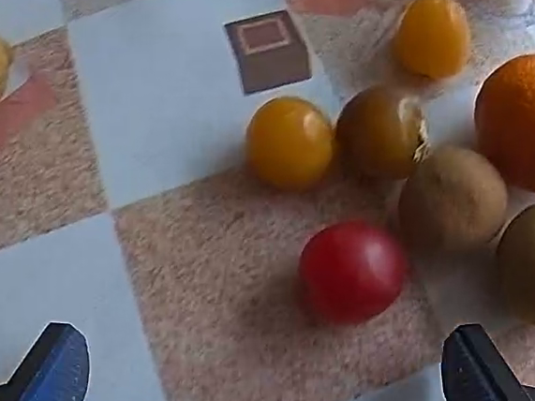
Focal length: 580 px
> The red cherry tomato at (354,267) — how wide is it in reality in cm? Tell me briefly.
Approximately 2.3 centimeters.
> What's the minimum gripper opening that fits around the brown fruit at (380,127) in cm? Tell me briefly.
About 2.1 centimeters.
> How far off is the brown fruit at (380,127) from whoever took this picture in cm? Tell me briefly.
Somewhere near 12.9 centimeters.
